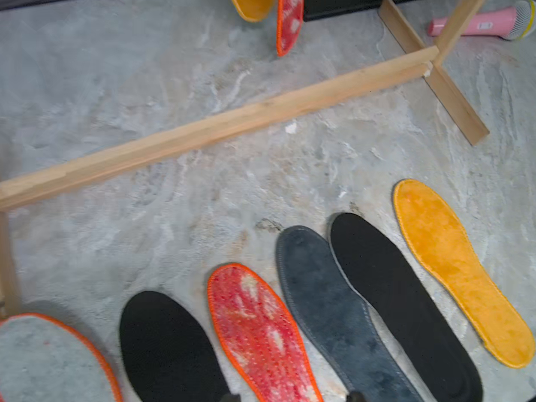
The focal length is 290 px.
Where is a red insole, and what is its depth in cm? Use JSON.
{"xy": [255, 326], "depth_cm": 30.0}
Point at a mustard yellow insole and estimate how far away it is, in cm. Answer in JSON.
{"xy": [435, 235], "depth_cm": 35.8}
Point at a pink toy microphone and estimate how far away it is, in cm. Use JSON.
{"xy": [512, 22], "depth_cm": 46.5}
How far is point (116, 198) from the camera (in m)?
0.336
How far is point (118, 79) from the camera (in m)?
0.389
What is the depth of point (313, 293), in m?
0.317
